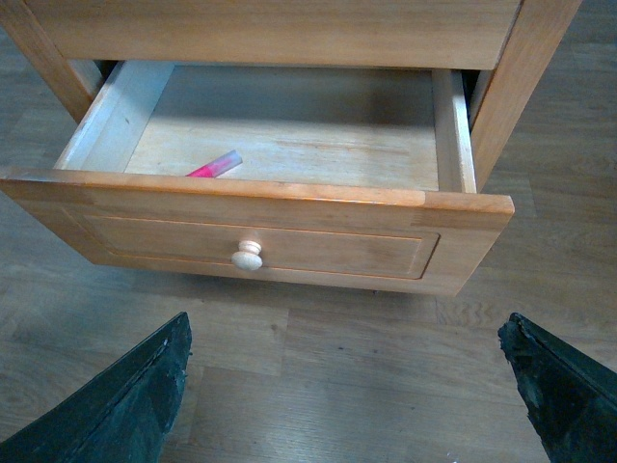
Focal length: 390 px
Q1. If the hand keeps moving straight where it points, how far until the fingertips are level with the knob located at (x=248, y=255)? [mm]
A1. 173 mm.

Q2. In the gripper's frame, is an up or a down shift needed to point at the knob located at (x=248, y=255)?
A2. Down.

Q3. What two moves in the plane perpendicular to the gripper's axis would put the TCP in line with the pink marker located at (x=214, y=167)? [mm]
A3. Left by 104 mm and down by 64 mm.

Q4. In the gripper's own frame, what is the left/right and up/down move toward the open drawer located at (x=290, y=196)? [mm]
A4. Left by 20 mm and down by 33 mm.

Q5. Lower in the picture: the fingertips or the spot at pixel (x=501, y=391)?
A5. The spot at pixel (x=501, y=391).

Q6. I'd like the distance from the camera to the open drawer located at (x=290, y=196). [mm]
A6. 249 mm.

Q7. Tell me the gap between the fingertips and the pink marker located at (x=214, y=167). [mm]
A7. 318 mm.

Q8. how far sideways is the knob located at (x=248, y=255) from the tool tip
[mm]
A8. Left by 55 mm.

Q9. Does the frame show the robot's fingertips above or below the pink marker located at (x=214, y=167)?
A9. Below.

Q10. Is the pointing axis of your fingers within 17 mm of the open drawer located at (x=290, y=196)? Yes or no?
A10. No.

